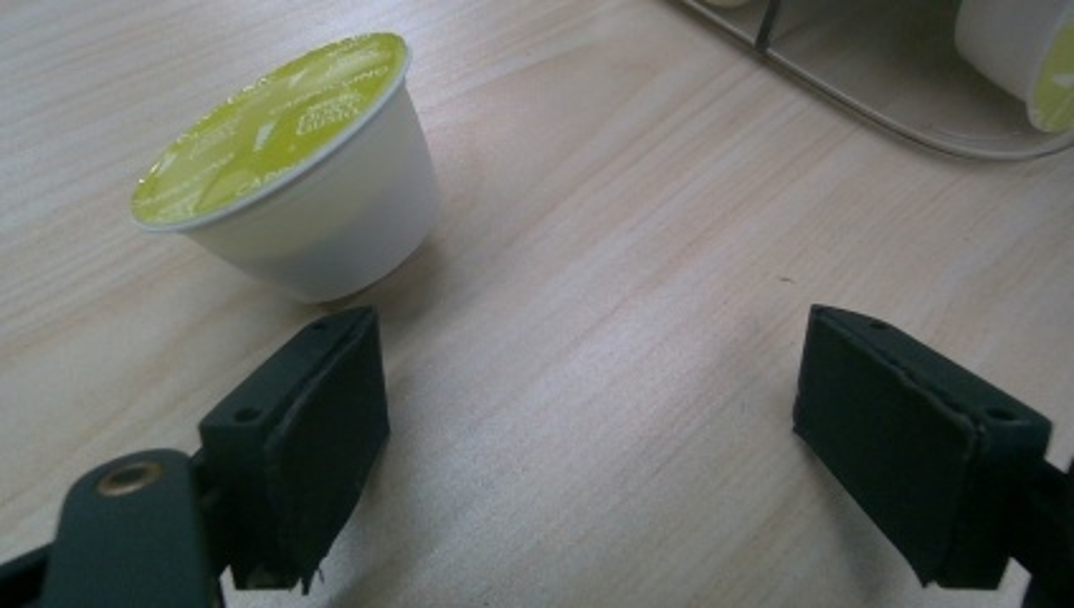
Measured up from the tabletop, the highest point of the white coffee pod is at 44 mm.
